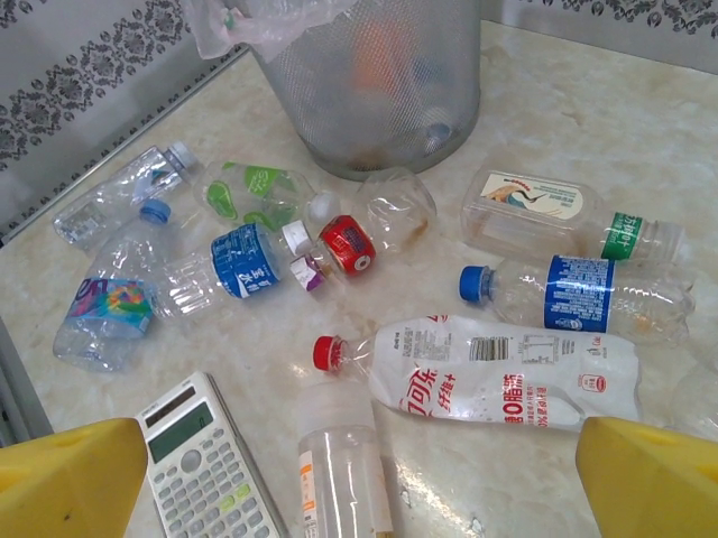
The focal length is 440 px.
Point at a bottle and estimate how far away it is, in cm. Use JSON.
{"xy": [108, 318], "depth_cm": 41.8}
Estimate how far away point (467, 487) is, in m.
0.311
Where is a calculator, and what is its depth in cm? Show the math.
Pixel: (210, 492)
Endpoints: (153, 496), (248, 451)
Apparent size = sqrt((248 - 153)^2 + (496 - 451)^2) = 105 px
True size ≈ 8.3 cm
Distance from the camera = focal length * true size / apparent size = 440 * 8.3 / 105 = 34.8 cm
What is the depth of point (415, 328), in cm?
35.1
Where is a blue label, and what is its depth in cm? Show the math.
Pixel: (579, 285)
Endpoints: (575, 330), (581, 258)
Apparent size = sqrt((581 - 575)^2 + (330 - 258)^2) = 72 px
True size ≈ 5.2 cm
Distance from the camera = focal length * true size / apparent size = 440 * 5.2 / 72 = 31.8 cm
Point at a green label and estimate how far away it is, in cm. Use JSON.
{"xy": [622, 238], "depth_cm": 33.0}
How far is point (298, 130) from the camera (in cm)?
47.7
